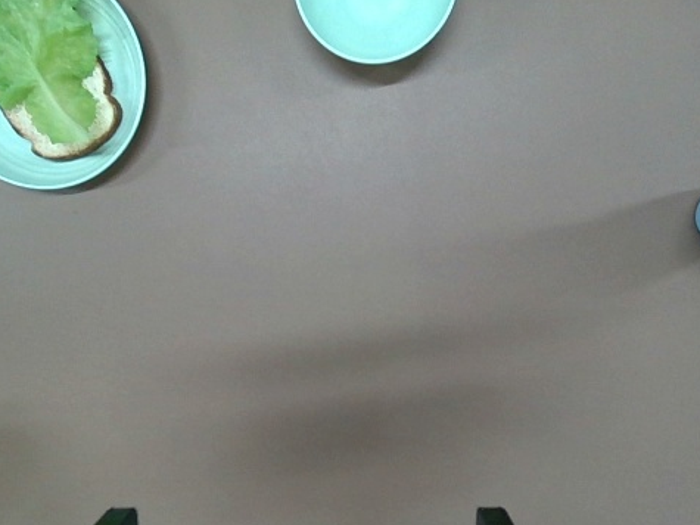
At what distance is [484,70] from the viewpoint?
1.747ft

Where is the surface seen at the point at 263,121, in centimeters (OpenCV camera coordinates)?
(-8.1, -13.1, 54.3)

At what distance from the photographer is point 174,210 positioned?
553mm

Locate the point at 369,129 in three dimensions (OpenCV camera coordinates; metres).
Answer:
(0.018, -0.123, 0.541)

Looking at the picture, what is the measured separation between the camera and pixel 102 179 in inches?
21.77

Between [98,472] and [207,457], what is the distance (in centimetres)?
11.9

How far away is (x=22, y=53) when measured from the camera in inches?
20.09

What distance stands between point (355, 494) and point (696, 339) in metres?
0.369

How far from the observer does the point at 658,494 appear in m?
0.564

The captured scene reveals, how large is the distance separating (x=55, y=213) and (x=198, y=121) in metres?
0.168

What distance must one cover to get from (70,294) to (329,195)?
0.277m

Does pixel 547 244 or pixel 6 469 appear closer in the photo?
pixel 547 244

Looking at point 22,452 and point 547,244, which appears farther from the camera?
point 22,452

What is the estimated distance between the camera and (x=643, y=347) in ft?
1.807

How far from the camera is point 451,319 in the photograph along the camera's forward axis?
554mm

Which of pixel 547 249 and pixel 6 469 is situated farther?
pixel 6 469

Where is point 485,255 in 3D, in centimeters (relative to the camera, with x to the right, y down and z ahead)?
(12.9, -0.6, 54.7)

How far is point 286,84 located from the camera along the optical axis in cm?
54.0

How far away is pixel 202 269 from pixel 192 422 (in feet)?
0.520

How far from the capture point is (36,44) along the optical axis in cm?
50.8

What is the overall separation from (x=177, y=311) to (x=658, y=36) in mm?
513
